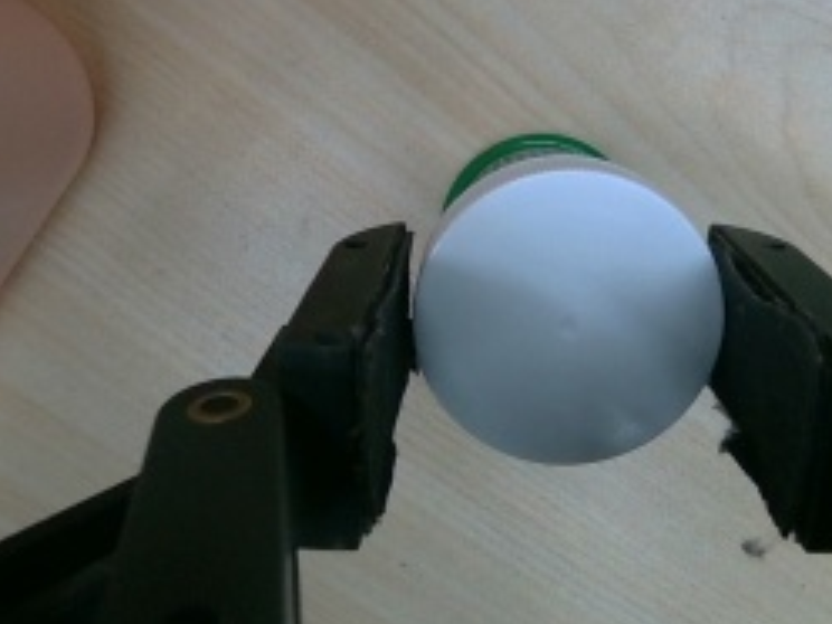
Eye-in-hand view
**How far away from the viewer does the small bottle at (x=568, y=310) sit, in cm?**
Around 8.5 cm.

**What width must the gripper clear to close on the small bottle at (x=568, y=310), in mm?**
I'd say 37 mm.

